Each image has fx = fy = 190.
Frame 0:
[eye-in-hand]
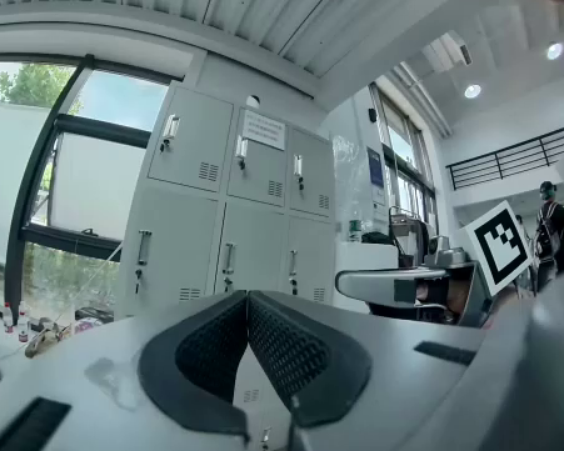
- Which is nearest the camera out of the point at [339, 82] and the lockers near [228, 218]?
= lockers near [228, 218]
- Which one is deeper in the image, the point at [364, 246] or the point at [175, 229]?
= point at [364, 246]
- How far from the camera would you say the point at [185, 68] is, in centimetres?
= 112.0
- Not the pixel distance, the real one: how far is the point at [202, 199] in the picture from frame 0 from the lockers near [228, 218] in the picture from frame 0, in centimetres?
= 11.9
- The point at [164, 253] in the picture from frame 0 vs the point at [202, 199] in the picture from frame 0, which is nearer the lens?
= point at [164, 253] in the picture from frame 0
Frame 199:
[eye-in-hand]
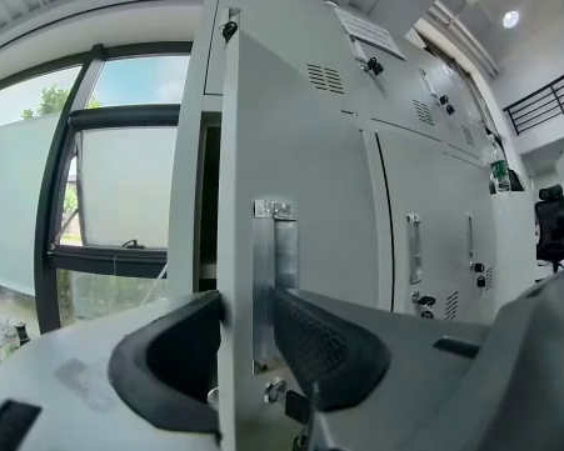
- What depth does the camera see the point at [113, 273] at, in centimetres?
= 67.7
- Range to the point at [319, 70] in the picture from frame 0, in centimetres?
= 155.3
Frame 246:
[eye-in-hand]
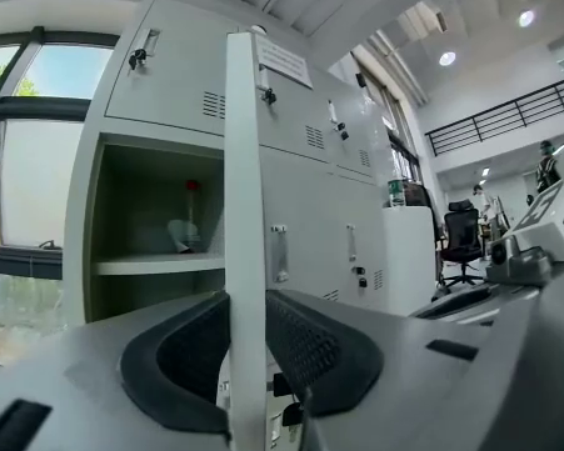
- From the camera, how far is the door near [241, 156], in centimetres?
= 10.4
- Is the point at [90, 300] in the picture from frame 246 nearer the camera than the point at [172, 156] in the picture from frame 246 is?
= yes
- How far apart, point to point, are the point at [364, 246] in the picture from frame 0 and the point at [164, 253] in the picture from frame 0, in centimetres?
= 95.8
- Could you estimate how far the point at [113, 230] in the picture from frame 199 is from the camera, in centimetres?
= 86.2
